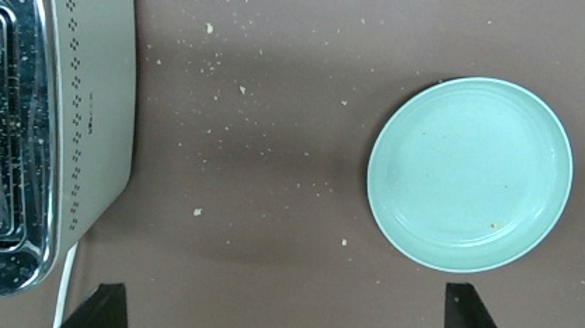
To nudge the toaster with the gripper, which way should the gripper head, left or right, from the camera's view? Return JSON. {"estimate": "left"}
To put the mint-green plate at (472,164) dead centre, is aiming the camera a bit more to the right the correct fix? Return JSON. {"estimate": "yes"}
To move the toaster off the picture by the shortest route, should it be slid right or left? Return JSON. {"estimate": "left"}
